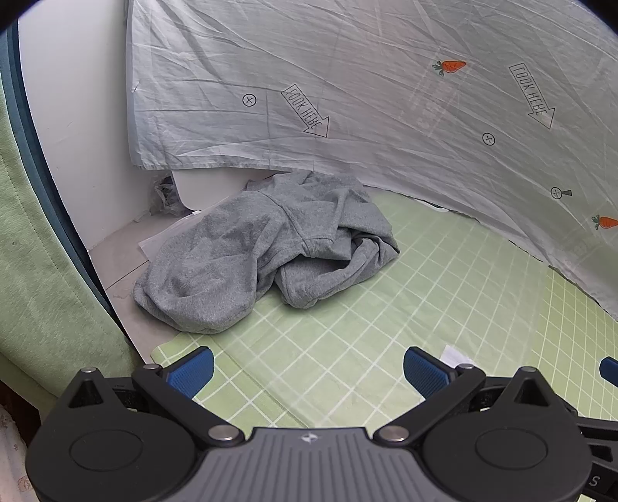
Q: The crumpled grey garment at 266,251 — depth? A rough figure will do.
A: The depth is 41 cm.
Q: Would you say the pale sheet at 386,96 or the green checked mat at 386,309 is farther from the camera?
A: It's the pale sheet.
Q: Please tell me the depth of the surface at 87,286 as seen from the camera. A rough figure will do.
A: The camera is 28 cm from the surface at 87,286.
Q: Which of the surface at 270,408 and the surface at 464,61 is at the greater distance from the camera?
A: The surface at 464,61 is the more distant one.
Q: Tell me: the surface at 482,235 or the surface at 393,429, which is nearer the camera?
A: That would be the surface at 393,429.
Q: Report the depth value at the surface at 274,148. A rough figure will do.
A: Roughly 58 cm.
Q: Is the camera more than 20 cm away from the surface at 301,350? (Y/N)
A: Y
